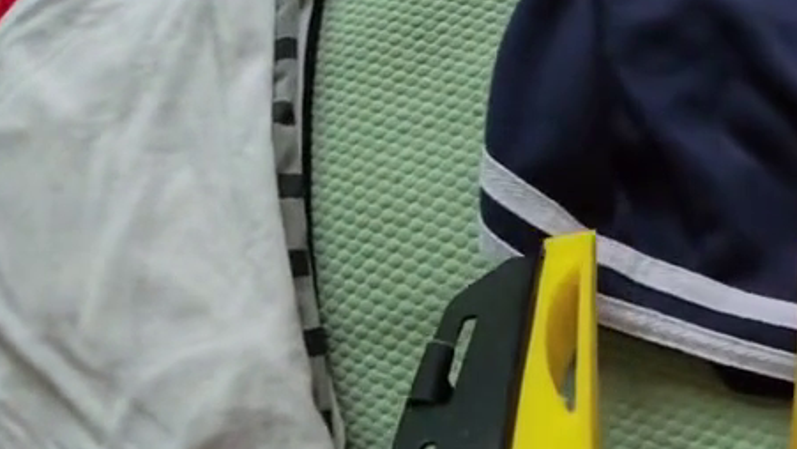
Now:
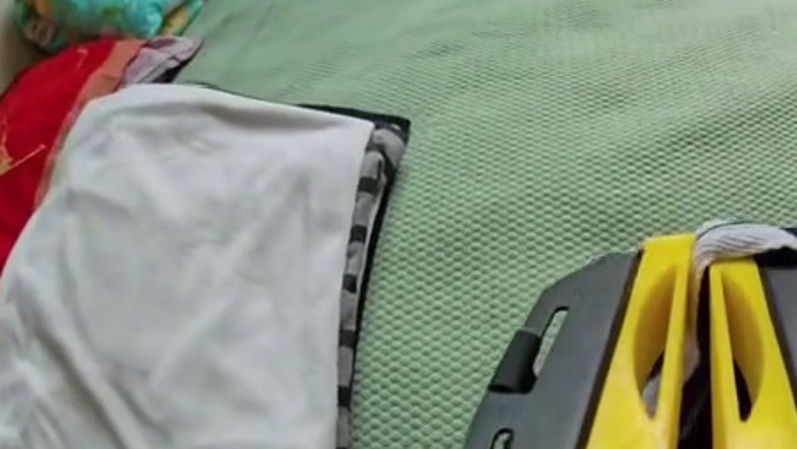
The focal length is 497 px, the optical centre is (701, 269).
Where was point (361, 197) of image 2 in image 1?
[283, 2]
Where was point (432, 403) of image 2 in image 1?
[414, 243]
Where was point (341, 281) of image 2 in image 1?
[271, 114]
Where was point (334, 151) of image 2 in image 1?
out of view
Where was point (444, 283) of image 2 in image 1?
[407, 83]
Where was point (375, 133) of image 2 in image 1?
out of view
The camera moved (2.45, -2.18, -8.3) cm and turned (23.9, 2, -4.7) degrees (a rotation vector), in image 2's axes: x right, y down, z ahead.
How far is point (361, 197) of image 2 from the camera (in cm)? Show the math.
Match in image 1: (283, 2)
Lens distortion: too large to triangulate
Estimated depth ≈ 29.9 cm
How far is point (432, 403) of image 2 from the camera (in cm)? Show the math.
Match in image 1: (414, 243)
Lens distortion: too large to triangulate
Estimated depth ≈ 28.0 cm
